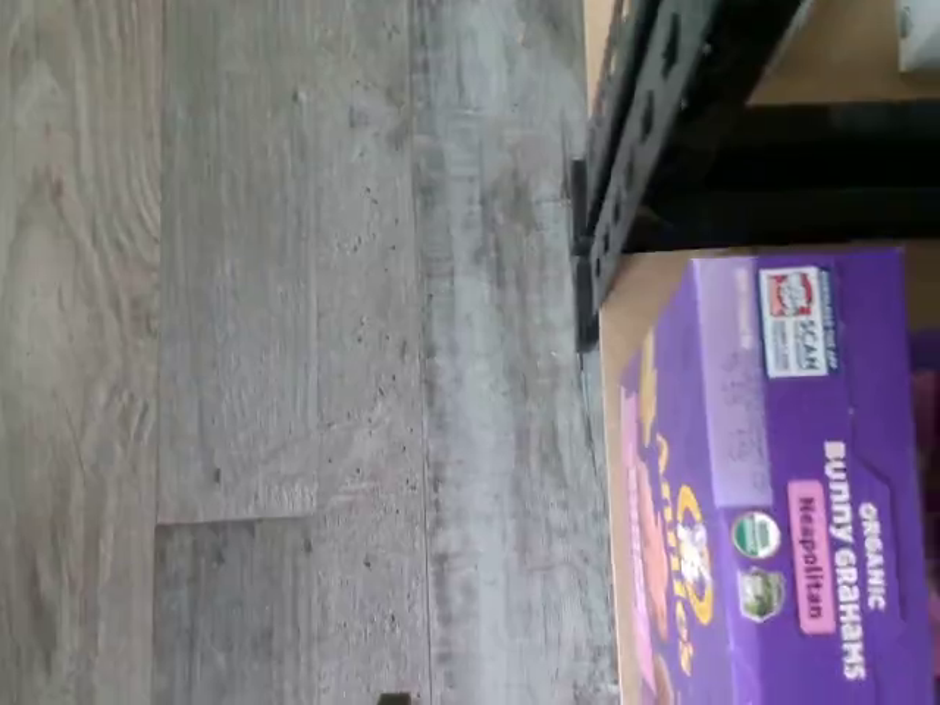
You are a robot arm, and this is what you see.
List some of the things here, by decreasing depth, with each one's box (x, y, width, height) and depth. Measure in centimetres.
black metal shelf: [570, 0, 370, 350], 33.2 cm
purple cracker box: [621, 250, 313, 455], 19.6 cm

